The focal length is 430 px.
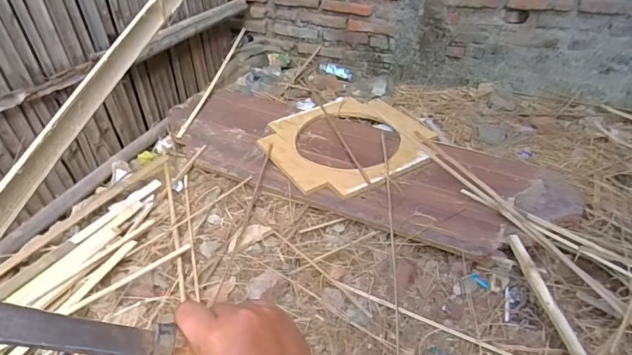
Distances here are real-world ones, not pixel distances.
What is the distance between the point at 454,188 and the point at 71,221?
1.012 meters

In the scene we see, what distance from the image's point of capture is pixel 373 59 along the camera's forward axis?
1.724 metres

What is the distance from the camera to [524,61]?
5.063 ft

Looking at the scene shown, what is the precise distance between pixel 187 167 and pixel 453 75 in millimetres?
1041

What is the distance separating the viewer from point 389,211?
1.105m

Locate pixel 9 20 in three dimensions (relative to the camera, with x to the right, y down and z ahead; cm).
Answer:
(-70.8, -36.2, 98.9)

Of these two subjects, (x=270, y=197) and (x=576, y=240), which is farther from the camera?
(x=270, y=197)

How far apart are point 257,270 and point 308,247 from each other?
5.69 inches

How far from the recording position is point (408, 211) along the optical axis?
1.089 meters

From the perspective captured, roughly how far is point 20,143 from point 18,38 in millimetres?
252

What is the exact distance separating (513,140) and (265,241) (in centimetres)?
86.3

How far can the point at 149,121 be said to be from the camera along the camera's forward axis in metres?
1.473

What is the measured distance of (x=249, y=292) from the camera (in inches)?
38.50

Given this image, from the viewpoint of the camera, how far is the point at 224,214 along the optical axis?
1.164 m

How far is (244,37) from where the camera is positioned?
1867 millimetres

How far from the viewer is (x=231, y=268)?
1.044 meters

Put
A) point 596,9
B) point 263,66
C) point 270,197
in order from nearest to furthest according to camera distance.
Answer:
point 270,197 → point 596,9 → point 263,66

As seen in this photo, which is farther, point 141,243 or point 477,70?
point 477,70

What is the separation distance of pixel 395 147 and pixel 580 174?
20.47 inches

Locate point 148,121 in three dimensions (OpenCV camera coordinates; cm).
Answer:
(-57.3, -19.2, 147.1)

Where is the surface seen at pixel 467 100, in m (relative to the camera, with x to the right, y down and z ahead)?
(0.546, -0.277, 1.547)

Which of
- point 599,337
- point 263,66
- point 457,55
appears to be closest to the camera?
point 599,337
